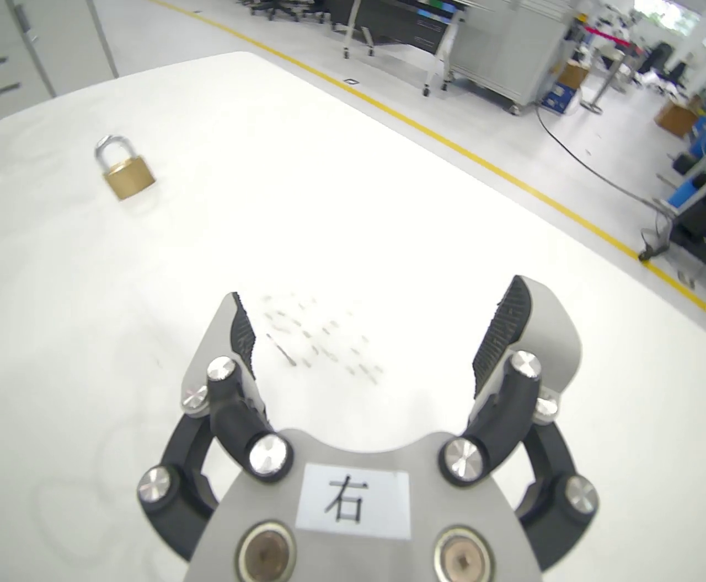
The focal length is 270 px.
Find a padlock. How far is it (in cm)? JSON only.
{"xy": [128, 176], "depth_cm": 26.5}
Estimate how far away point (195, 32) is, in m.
2.497
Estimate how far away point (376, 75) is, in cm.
258.4
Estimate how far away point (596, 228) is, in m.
1.671
